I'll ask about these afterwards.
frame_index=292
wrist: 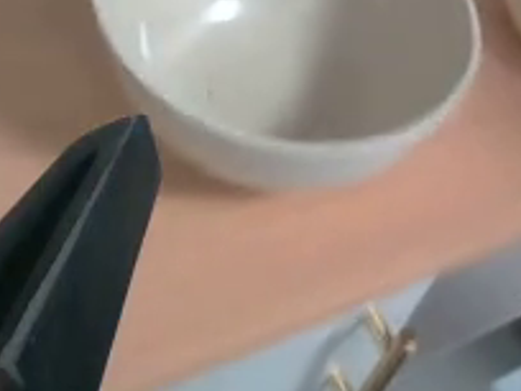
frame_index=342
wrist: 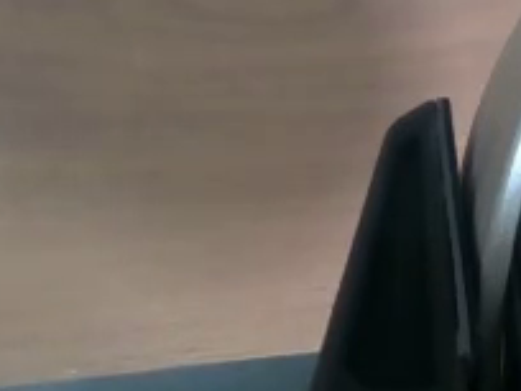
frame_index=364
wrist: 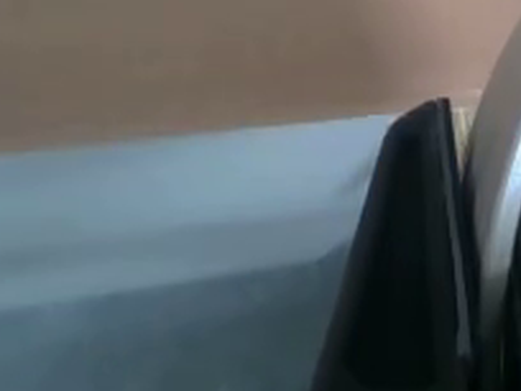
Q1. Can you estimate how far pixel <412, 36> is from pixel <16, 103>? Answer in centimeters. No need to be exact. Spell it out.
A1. Thirteen centimetres.

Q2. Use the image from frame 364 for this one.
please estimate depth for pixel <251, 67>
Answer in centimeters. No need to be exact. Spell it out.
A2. Twenty-nine centimetres.

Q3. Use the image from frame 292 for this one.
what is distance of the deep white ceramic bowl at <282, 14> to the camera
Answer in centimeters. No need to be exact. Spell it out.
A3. Thirty-nine centimetres.

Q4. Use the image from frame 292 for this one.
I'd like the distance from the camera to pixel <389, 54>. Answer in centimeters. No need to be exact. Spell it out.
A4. Thirty-six centimetres.

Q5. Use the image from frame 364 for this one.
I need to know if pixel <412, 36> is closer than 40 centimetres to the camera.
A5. Yes.

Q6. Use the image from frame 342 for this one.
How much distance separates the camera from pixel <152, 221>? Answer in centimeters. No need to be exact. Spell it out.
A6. Twenty-eight centimetres.

